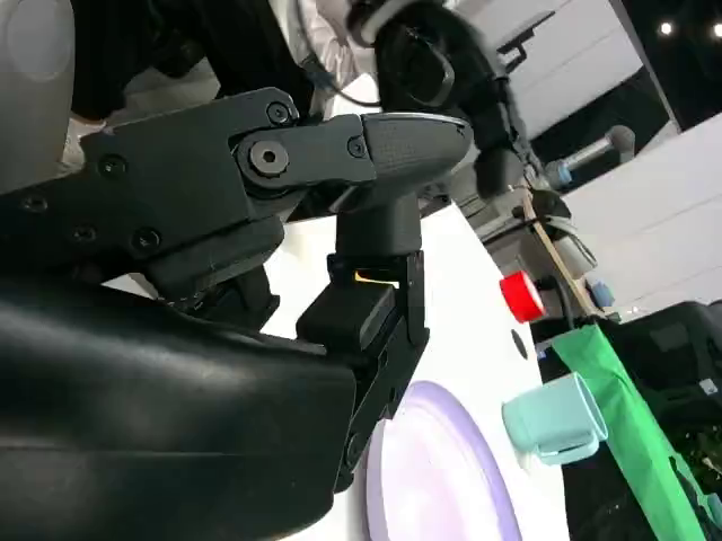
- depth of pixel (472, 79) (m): 0.250
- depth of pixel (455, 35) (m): 0.248
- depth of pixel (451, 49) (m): 0.250
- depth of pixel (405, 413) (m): 0.333
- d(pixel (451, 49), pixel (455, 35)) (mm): 7
